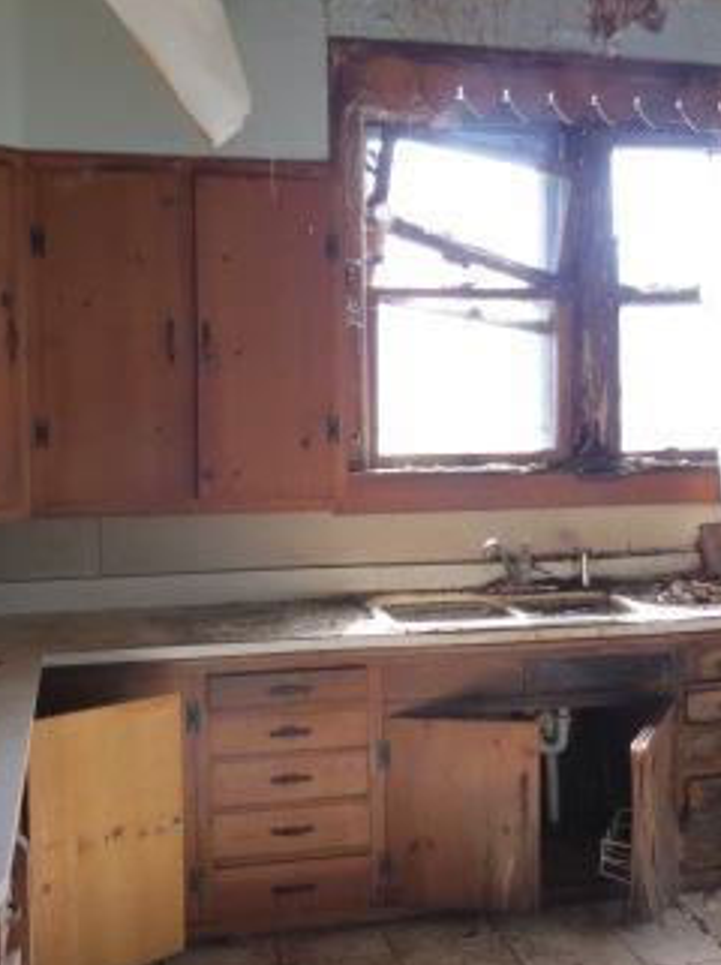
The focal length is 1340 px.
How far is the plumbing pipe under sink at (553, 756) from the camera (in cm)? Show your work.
Edges: (556, 709), (556, 827)
Actual size ≈ 37.2 cm
Size in the image = 827 - 709 = 118 px
Depth = focal length · actual size / size in the image = 1340 · 37.2 / 118 = 422.4 cm
